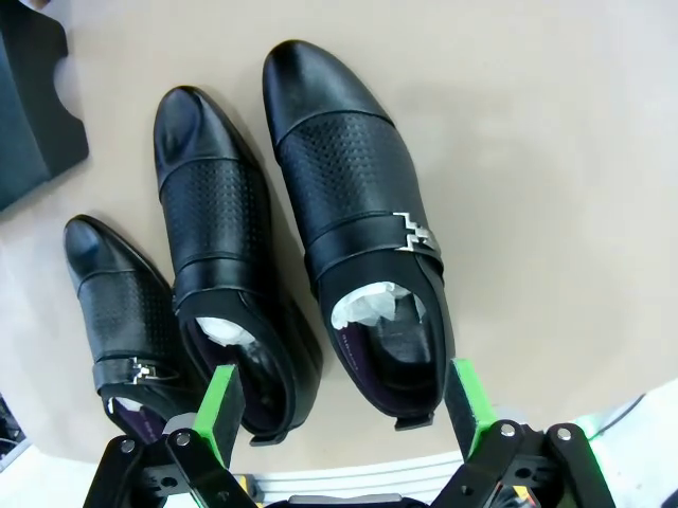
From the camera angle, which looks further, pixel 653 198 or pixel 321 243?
pixel 653 198

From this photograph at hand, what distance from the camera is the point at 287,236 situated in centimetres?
30.6

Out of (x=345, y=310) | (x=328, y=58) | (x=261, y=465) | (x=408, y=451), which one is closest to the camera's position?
(x=345, y=310)

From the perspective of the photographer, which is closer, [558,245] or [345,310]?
[345,310]

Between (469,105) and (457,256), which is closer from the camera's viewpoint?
(469,105)

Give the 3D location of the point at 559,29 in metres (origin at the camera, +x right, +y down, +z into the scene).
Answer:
(0.171, -0.179, 0.225)

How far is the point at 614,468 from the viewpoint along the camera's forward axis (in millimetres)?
383

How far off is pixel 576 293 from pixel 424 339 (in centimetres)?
15.8

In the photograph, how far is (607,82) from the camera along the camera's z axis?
0.752ft

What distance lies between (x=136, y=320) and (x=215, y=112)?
0.622ft

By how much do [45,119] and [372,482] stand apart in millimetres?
642

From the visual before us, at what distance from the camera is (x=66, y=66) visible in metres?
0.290

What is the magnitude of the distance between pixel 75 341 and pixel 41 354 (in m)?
0.098

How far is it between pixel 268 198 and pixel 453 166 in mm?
142

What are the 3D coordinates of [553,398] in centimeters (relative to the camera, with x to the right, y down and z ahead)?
(20.5, 13.3, 31.2)

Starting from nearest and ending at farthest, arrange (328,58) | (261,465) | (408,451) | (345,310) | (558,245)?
(345,310) → (328,58) → (558,245) → (408,451) → (261,465)

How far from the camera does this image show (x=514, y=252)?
282 millimetres

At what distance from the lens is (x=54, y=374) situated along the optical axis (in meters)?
0.412

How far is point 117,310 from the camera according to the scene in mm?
302

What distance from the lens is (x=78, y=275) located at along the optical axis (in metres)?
0.310

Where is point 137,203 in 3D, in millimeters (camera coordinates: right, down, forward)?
(-186, -52, 319)

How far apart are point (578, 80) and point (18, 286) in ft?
2.132

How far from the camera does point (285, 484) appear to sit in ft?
1.874
